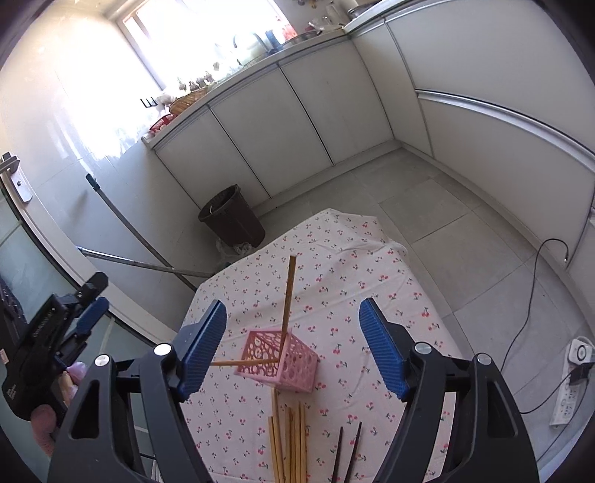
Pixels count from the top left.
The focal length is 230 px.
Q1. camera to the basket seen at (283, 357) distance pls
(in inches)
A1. 10.2in.

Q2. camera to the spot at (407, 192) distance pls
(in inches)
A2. 35.6in.

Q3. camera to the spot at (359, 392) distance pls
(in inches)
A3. 10.5in.

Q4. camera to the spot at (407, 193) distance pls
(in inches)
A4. 35.3in.

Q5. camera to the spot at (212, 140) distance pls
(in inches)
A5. 41.3in.

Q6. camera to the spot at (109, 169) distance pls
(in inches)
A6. 27.4in.

